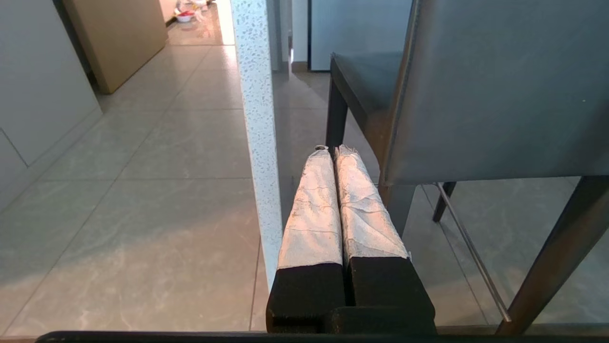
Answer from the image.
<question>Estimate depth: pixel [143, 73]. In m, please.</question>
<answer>2.191m</answer>
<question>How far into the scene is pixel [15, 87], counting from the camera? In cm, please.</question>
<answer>117.2cm</answer>
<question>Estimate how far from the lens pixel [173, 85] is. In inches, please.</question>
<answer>80.2in</answer>
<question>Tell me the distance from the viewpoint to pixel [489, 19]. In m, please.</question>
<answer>0.271m</answer>
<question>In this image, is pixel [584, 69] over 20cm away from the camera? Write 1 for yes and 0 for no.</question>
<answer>1</answer>
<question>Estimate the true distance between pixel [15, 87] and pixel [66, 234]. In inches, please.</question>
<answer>24.9in</answer>
